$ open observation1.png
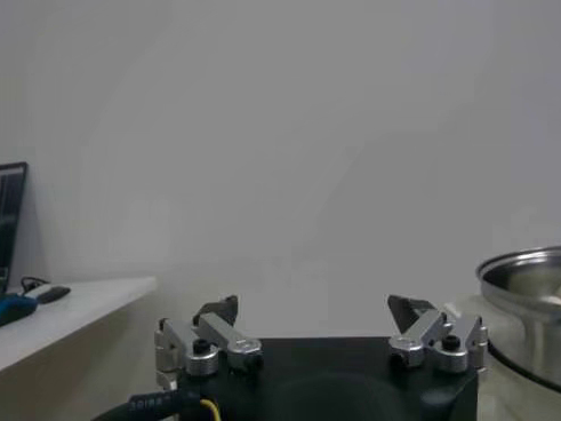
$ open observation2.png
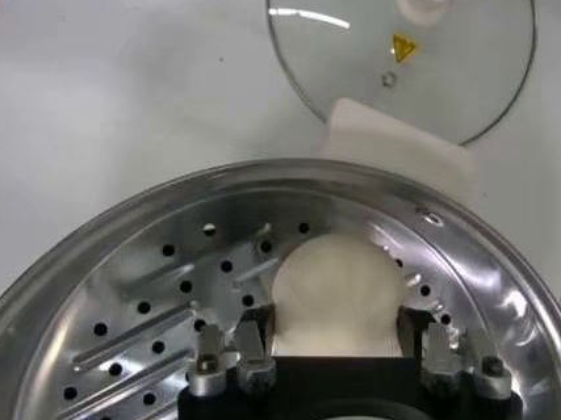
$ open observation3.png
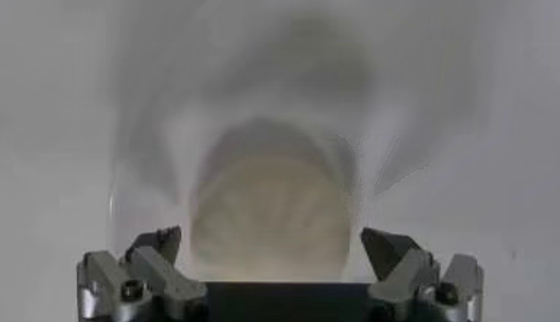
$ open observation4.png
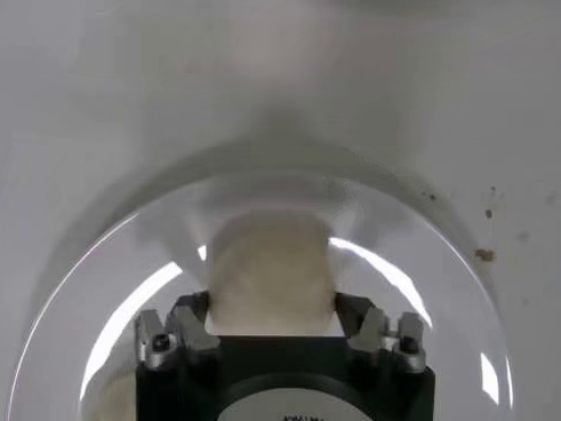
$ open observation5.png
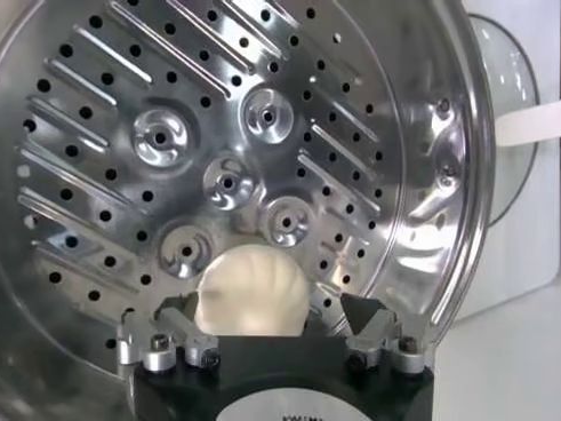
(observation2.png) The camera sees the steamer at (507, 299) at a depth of 22 cm.
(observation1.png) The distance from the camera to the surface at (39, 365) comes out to 74 cm.
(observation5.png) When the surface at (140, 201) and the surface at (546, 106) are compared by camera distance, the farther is the surface at (546, 106).
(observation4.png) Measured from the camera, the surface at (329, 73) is 25 cm away.
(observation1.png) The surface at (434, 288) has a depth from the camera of 64 cm.
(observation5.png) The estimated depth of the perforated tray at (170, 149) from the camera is 23 cm.
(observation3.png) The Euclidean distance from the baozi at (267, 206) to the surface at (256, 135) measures 4 cm.
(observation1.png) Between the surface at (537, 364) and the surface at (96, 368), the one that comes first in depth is the surface at (537, 364).
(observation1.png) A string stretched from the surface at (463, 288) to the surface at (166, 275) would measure 53 cm.
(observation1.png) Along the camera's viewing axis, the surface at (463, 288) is 64 cm out.
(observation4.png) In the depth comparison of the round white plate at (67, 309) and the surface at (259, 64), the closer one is the round white plate at (67, 309).
